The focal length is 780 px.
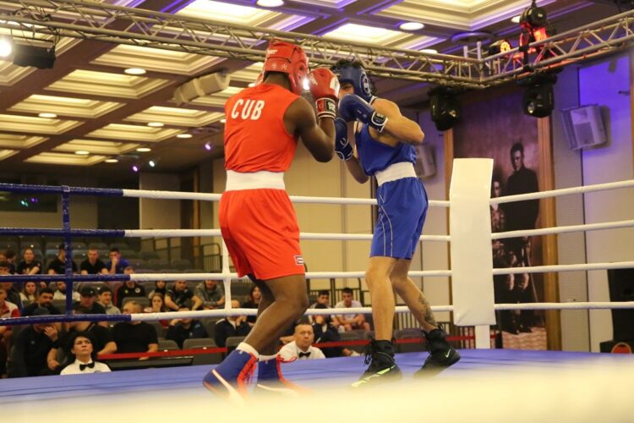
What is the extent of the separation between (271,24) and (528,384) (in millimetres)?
7491

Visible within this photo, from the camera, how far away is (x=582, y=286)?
9055mm

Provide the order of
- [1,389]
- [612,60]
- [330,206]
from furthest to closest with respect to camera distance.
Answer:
[330,206]
[612,60]
[1,389]

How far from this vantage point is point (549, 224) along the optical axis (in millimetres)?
8992

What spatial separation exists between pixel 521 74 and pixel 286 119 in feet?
19.1

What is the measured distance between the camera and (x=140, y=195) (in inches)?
152

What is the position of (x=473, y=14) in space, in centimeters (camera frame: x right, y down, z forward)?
(160, -200, 796)

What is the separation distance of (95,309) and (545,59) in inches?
187

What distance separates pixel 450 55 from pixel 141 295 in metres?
4.23

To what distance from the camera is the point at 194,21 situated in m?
6.80

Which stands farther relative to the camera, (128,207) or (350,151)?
(128,207)

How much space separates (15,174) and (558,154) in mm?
11801

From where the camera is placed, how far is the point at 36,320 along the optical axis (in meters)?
3.47

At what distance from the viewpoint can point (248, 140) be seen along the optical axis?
2.56m

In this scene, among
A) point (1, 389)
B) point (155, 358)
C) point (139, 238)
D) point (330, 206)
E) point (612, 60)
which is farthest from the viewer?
point (139, 238)

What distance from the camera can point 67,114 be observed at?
11.3 meters

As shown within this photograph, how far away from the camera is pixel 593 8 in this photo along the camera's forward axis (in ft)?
25.7

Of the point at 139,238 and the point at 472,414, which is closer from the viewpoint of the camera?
the point at 472,414

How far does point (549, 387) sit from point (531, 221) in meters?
8.83

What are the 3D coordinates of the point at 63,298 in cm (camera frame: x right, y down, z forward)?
(-267, 91, 825)

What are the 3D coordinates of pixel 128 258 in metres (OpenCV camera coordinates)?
(-3.04, 0.75, 12.56)

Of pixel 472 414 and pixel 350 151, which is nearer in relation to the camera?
pixel 472 414

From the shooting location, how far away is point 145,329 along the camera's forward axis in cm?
626
